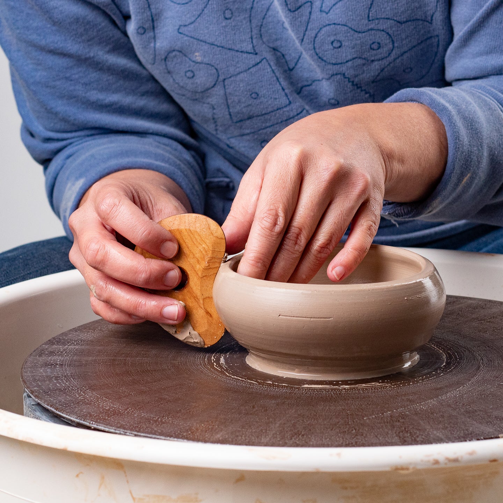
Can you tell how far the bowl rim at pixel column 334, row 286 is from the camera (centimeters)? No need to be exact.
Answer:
58 cm
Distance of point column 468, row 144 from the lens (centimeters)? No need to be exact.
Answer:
76 cm
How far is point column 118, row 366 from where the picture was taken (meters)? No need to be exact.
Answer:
0.64 m
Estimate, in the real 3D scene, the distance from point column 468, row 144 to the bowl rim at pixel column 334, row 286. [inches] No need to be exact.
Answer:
10 in
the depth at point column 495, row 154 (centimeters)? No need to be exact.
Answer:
78 cm
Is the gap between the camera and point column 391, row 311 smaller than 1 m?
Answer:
yes
